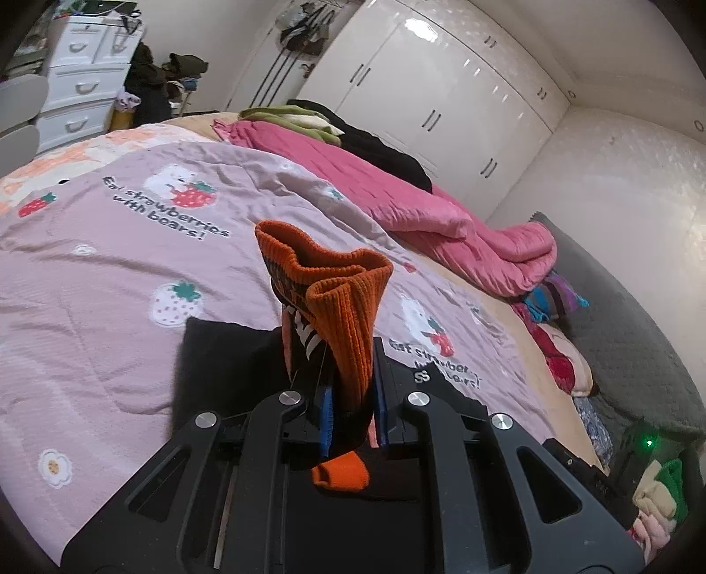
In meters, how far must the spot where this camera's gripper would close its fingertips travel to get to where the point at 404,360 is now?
0.336

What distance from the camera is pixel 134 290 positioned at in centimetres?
23.3

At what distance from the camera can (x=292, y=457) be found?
0.061 m

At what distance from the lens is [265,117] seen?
0.893 m

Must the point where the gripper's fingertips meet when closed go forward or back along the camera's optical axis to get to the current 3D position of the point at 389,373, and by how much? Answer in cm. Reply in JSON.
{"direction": "back", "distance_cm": 4.2}

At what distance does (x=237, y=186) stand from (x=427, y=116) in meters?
2.322

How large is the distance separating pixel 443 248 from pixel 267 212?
0.731 meters

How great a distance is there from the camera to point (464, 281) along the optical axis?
1062 millimetres

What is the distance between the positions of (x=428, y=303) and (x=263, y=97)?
9.856 ft

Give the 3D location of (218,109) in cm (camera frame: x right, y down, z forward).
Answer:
(-158.2, -201.4, 244.4)

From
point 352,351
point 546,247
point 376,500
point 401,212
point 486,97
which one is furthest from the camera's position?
point 486,97

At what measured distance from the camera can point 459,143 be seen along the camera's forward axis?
228.3 cm

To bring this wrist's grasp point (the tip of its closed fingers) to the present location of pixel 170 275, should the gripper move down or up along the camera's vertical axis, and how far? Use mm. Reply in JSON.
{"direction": "up", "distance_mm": 42}

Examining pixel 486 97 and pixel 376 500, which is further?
pixel 486 97

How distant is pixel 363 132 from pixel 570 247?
1.609m

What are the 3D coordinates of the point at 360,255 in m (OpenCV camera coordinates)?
(0.003, -0.009, 0.097)

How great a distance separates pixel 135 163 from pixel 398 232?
2.661 ft

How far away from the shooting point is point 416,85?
6.461 feet

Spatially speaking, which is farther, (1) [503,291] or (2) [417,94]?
(2) [417,94]

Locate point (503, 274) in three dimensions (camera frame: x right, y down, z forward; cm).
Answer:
(73.2, -3.0, 117.5)

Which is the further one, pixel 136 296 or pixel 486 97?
pixel 486 97

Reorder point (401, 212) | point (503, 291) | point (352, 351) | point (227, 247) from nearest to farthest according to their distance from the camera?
point (352, 351), point (227, 247), point (401, 212), point (503, 291)

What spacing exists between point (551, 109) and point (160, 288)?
3.466m

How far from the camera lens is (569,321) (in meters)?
1.195

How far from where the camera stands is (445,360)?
0.513 m

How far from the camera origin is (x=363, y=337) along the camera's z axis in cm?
8.6

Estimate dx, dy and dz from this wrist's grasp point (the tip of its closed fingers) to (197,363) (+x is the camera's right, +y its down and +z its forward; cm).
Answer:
(-15.0, 4.4, 9.3)
